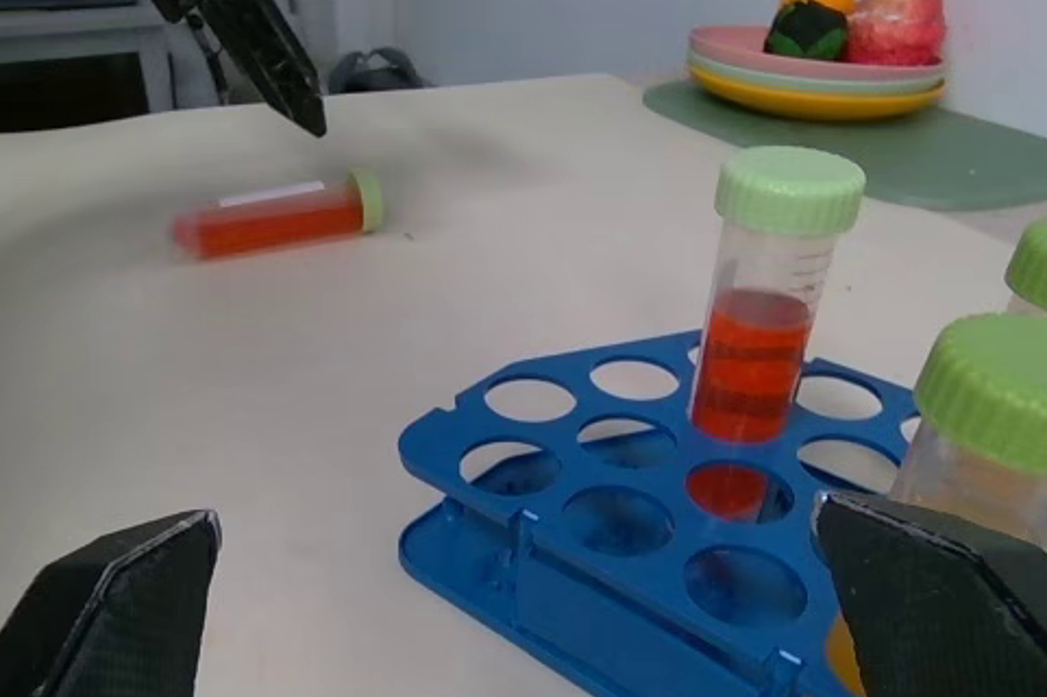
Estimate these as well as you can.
### Can you estimate how wide the red-filled test tube seen at 299,214 actually is?
3.2cm

### From end to end, how long is the red-filled test tube seen at 299,214?
11.2cm

### The red-filled test tube seen at 299,214 is how far from the camera?
45.9cm

